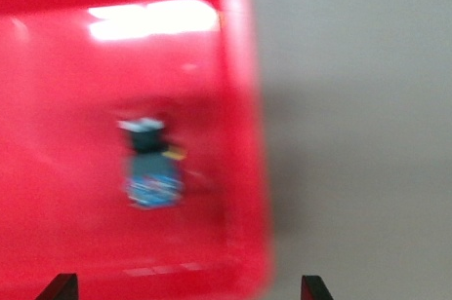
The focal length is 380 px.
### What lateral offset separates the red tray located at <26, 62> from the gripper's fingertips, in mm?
Left 128 mm

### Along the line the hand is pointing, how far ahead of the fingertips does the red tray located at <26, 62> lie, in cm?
About 12.3 cm

